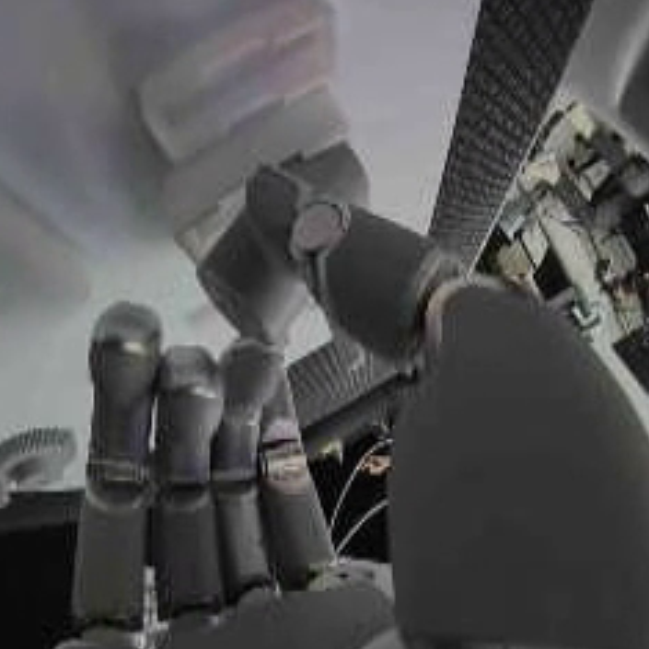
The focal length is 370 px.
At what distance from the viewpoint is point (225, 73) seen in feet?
0.31

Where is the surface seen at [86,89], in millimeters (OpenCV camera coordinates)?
(-63, -51, 81)

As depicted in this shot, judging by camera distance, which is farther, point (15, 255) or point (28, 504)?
point (28, 504)

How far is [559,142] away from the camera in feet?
5.96

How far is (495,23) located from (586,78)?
17.8 cm

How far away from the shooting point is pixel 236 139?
0.380 ft

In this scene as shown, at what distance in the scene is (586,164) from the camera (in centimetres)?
208.6

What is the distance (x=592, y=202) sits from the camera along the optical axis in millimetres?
1943

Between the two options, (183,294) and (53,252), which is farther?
(183,294)

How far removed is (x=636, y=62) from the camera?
0.20 metres

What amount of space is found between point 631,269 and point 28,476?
2.99m

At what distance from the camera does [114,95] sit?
0.09 meters

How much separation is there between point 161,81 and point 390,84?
0.08 m

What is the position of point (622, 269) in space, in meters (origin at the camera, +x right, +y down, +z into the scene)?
(2.064, -0.358, 2.067)

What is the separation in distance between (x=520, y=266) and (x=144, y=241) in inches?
57.11

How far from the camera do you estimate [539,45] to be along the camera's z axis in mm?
148

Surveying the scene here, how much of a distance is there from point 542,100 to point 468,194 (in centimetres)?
7.5

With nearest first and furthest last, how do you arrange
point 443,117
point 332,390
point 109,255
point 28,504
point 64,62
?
1. point 64,62
2. point 109,255
3. point 443,117
4. point 28,504
5. point 332,390

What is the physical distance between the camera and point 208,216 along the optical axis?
121 mm

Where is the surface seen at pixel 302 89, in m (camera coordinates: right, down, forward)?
(-0.007, -0.058, 0.107)

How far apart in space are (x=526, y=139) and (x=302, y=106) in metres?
0.18

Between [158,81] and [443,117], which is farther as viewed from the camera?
[443,117]

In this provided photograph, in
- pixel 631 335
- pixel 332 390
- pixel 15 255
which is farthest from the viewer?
pixel 631 335
